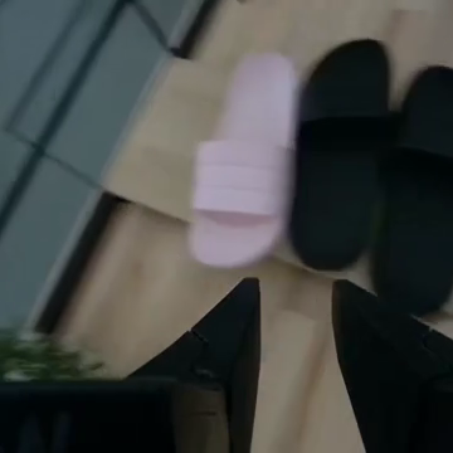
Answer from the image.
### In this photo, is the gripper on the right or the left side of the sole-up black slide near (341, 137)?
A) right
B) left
B

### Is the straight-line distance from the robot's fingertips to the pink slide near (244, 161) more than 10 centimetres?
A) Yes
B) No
A

